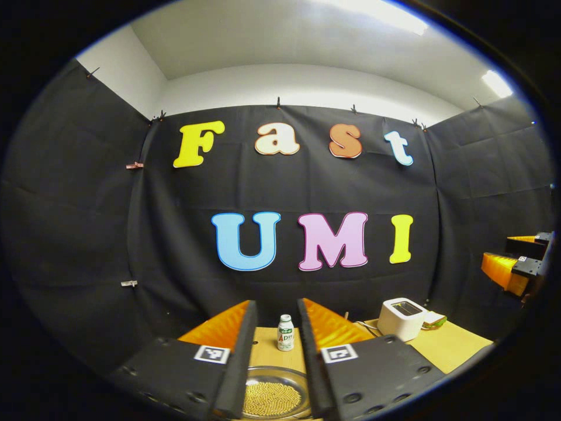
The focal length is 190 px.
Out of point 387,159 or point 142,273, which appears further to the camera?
point 387,159

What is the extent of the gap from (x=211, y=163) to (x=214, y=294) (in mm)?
764

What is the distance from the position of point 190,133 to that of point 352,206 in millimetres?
1009

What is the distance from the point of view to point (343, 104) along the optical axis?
3.614 ft

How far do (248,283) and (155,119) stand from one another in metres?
1.285

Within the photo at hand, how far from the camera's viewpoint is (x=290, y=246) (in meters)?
0.860

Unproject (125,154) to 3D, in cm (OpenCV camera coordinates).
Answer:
(-83.7, -35.8, 71.7)

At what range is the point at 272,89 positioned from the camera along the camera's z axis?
1.070 m

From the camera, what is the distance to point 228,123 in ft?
3.126

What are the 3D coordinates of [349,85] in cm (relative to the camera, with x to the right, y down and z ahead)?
(58.8, -119.1, 115.4)

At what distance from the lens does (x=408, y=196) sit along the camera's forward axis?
2.964 ft

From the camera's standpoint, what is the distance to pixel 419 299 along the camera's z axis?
0.783 m

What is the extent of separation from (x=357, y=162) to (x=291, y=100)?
0.654 meters

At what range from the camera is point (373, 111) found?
1.110 metres

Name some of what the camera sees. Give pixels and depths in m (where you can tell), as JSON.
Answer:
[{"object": "shallow steel pot", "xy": [273, 378]}, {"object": "small white bottle", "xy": [284, 331], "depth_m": 0.535}]

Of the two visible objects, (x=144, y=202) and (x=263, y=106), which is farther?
(x=263, y=106)

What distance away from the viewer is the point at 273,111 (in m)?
0.973

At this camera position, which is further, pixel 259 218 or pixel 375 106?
pixel 375 106
